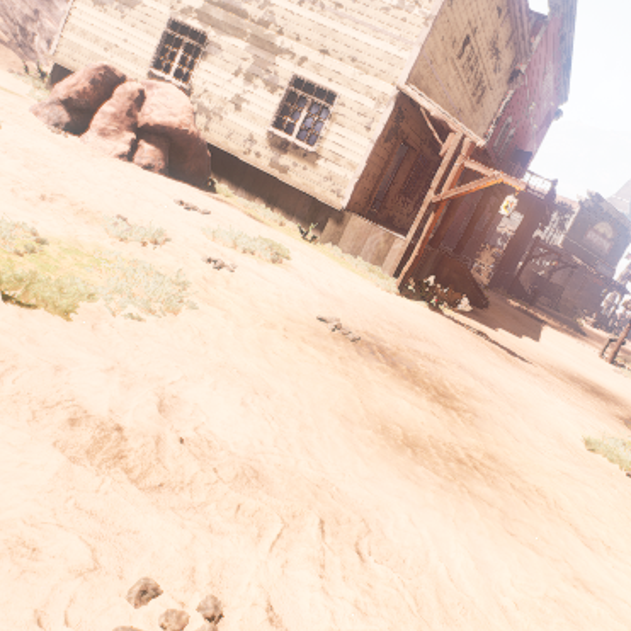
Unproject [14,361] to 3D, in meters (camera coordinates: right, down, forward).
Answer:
(-1.53, 0.23, 3.09)

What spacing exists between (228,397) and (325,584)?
5.16 feet

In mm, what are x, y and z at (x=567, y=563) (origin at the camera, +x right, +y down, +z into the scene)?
(1676, 1641, 3473)

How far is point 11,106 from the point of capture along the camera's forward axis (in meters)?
11.4

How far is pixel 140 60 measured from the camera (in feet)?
49.4

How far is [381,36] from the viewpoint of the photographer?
12.3m

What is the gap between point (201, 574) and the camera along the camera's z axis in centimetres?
226

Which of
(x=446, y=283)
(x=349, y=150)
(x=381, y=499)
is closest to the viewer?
(x=381, y=499)

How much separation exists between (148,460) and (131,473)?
0.38 feet

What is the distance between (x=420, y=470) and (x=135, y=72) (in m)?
14.7

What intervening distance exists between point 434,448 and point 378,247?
28.3 ft

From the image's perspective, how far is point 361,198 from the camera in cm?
1348

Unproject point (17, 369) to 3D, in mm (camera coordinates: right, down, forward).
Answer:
(-1496, 271, 3052)

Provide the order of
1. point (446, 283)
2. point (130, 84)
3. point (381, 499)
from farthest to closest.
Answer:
point (446, 283), point (130, 84), point (381, 499)

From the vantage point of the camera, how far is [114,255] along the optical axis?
5414mm

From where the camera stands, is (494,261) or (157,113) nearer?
(157,113)

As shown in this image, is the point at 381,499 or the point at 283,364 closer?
the point at 381,499

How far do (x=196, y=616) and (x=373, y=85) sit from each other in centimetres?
1233

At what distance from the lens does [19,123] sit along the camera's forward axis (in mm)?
10052

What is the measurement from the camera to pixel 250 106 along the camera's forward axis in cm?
1378

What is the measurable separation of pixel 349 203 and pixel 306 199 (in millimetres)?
1127

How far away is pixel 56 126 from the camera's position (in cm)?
1141
